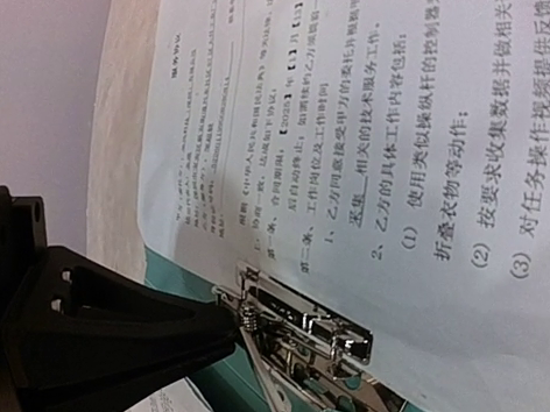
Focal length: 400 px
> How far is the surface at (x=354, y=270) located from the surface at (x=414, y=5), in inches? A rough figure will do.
around 3 in
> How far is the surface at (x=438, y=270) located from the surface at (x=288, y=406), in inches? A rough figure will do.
around 3 in
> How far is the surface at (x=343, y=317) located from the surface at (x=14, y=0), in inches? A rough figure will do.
around 24 in
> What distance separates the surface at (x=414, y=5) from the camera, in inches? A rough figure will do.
around 3 in
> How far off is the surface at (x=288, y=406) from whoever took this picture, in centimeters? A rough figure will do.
around 12 cm
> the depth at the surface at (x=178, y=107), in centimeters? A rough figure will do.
around 20 cm
